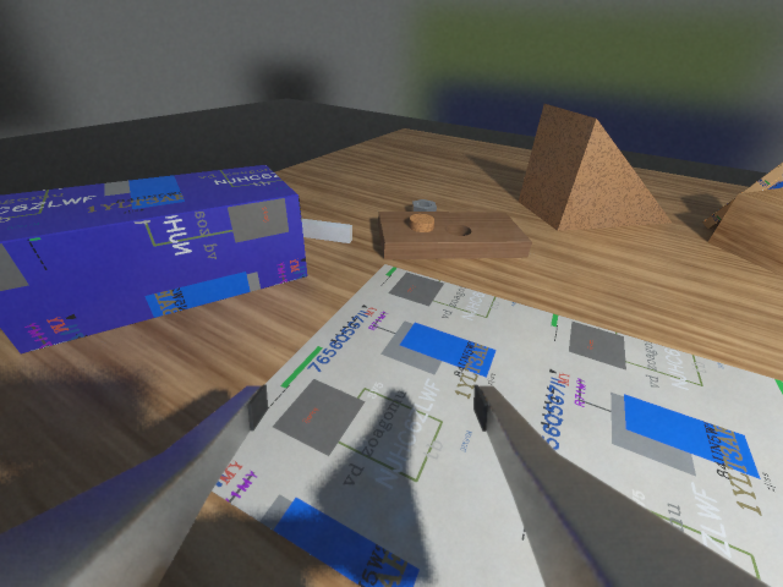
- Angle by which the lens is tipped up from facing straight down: 54 degrees
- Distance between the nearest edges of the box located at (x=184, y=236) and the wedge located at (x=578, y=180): 10.8 inches
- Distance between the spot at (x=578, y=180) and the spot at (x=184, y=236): 14.0 inches
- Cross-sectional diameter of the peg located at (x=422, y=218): 0.9 inches
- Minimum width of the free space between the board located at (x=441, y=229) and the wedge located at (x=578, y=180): 2.2 inches
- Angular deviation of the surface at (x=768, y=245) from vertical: 0 degrees
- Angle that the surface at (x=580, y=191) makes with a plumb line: 0 degrees
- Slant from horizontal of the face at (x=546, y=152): 90 degrees
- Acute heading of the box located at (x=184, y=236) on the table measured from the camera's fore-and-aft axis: 56 degrees
